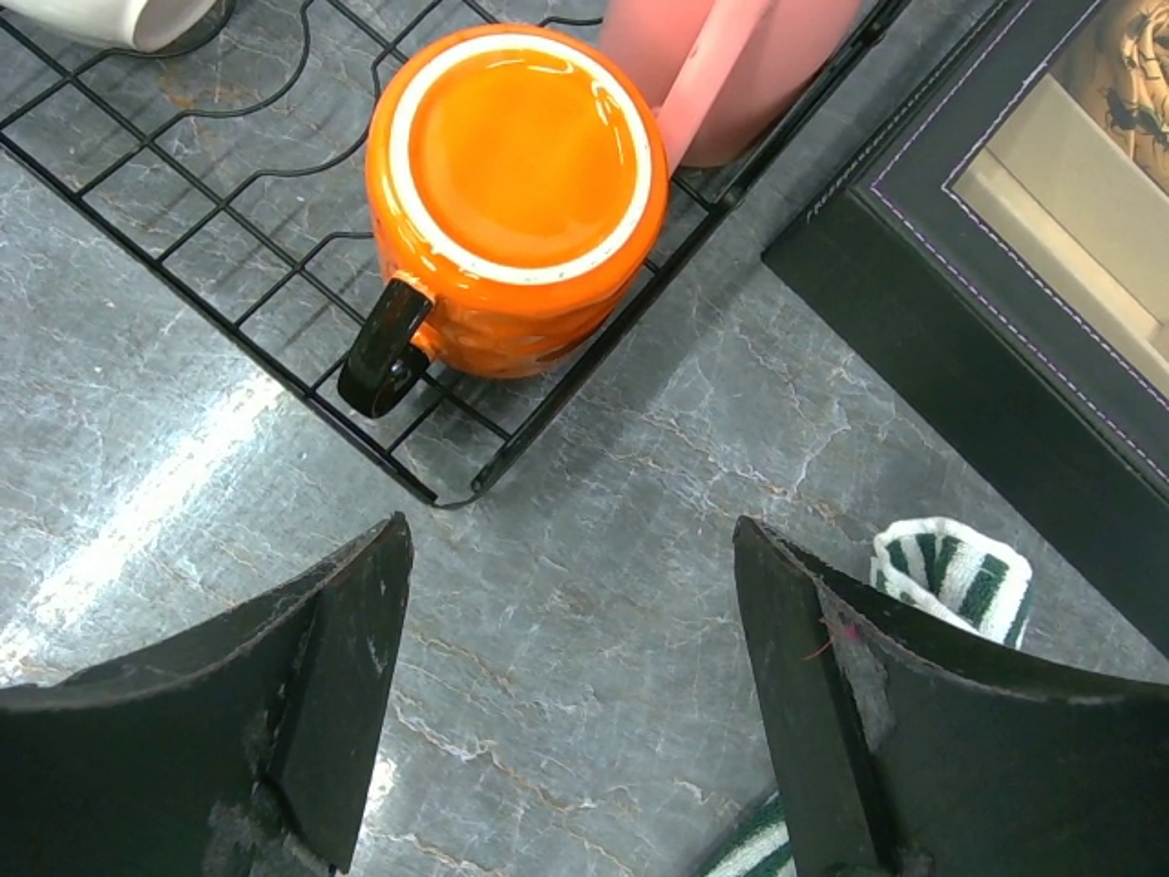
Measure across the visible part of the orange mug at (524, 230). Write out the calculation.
True span ≈ 7.5 cm
Endpoints: (372, 211), (651, 246)
Span in pixels = √((651 − 372)² + (246 − 211)²) = 281 px
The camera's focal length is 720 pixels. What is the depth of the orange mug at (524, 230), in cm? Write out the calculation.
Distance from the camera = focal length × true span ÷ span in pixels = 720 × 7.5 ÷ 281 = 19.2 cm
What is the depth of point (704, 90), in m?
0.214
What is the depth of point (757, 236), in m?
0.319
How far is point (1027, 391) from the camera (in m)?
0.259
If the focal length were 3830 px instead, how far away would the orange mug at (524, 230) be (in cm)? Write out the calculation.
Distance from the camera = focal length × true span ÷ span in pixels = 3830 × 7.5 ÷ 281 = 102.2 cm
